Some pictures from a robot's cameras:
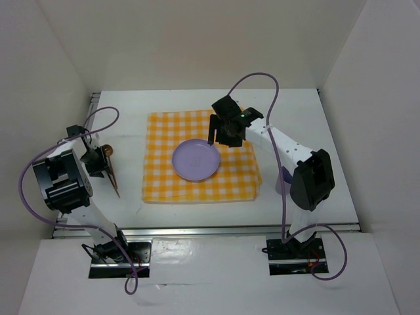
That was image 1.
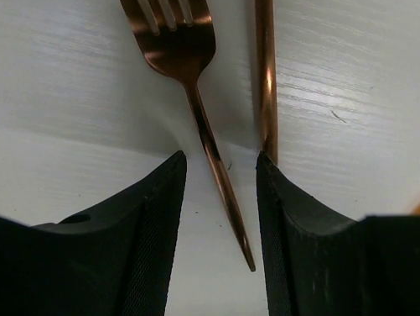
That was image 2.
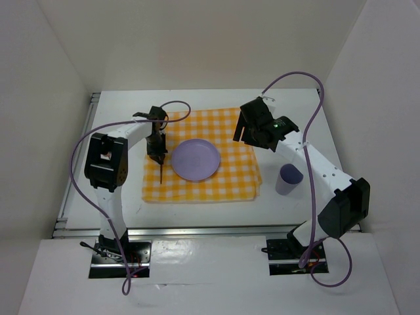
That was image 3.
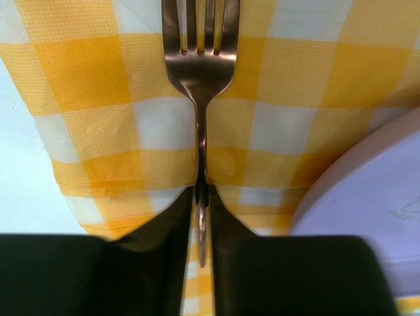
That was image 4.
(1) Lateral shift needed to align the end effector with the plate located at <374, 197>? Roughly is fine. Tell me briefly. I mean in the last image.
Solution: Probably 10 cm to the right.
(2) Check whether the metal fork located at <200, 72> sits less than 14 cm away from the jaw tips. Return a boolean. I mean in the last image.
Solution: true
